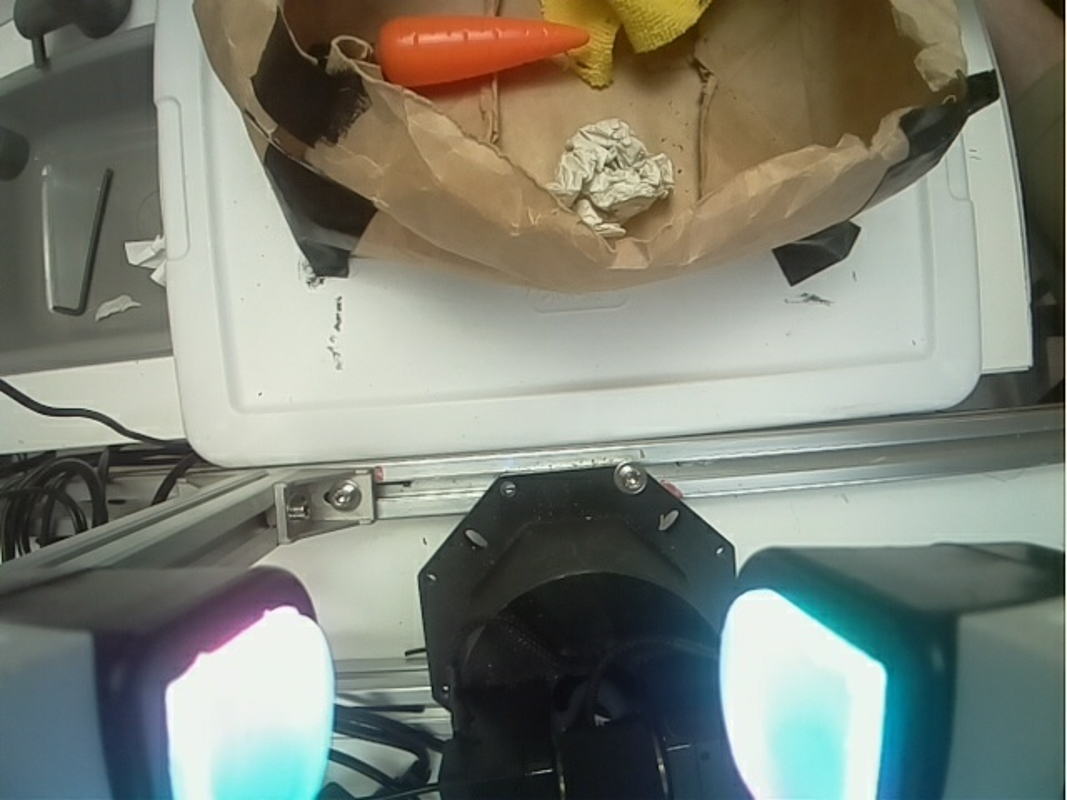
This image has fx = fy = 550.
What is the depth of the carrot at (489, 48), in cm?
26.0
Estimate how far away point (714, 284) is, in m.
0.28
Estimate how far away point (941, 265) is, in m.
0.28
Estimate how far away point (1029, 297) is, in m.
0.28
